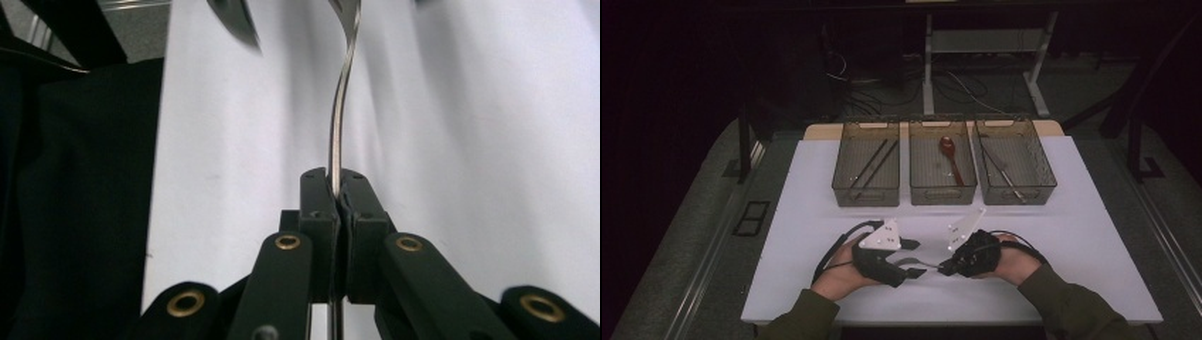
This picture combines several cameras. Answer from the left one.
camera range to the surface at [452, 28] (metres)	0.174
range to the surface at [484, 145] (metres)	0.148
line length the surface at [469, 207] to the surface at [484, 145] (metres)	0.033
